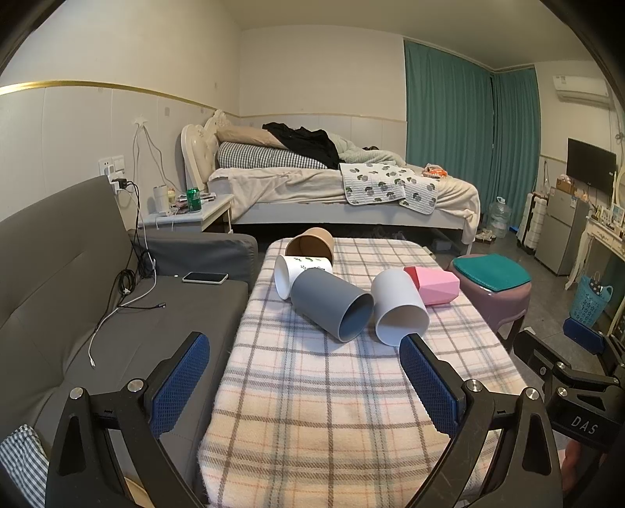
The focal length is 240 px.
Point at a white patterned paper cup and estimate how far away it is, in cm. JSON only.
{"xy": [297, 274], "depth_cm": 36.1}
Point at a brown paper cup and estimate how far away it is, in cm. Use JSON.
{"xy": [311, 244], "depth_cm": 43.6}
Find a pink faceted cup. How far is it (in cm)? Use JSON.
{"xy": [435, 285], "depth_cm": 33.2}
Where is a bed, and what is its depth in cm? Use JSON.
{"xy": [331, 187], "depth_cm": 146.9}
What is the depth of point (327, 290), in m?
0.300
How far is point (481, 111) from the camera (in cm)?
223.6
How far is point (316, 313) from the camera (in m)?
0.305
